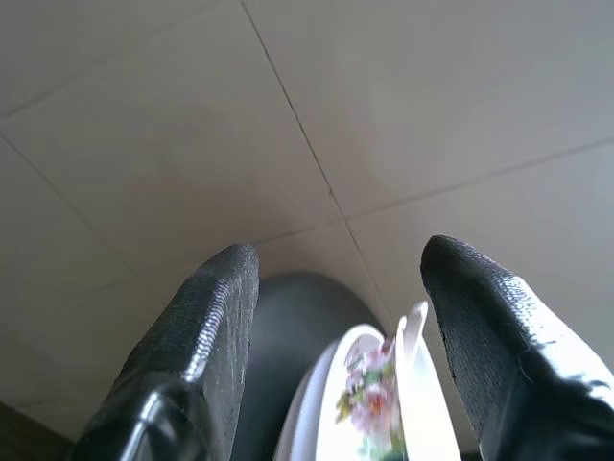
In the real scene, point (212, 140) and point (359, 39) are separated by fifteen centimetres, point to point.
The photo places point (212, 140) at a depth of thirty-four centimetres.
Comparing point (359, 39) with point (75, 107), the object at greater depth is point (75, 107).
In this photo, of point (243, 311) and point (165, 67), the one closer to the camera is point (243, 311).
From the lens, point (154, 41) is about twenty-nine centimetres away.
